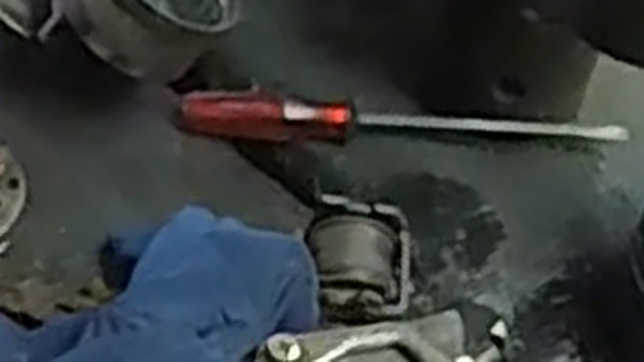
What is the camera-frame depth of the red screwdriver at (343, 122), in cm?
70.6
